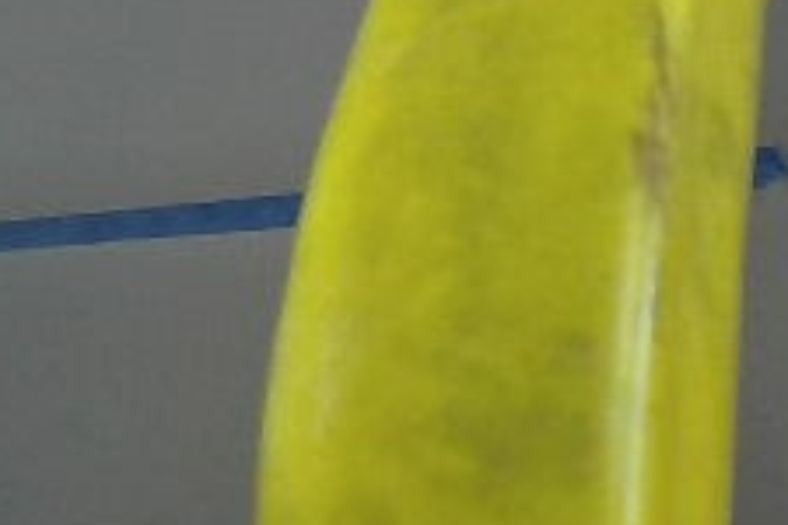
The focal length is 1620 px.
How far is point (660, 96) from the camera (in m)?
0.132
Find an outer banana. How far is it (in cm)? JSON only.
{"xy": [499, 446], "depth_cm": 11.8}
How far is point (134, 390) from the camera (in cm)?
49.8
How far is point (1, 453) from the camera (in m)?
0.525
